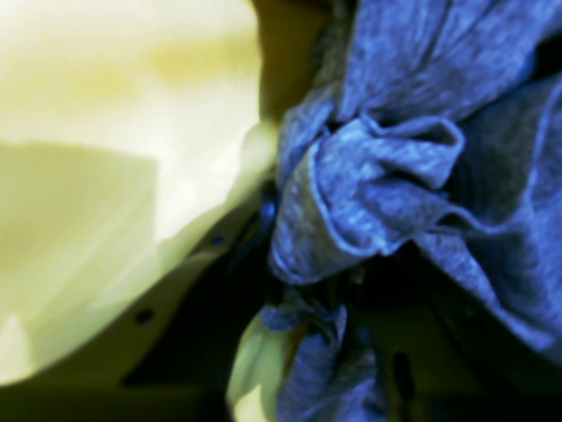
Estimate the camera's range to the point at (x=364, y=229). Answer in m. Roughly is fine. 0.08 m
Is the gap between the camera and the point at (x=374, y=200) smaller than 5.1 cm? No
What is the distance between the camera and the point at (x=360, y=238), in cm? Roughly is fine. 8 cm
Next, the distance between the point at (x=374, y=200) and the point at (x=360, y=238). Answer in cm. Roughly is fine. 1 cm
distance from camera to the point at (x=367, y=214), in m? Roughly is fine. 0.08 m
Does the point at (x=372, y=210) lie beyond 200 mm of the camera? No
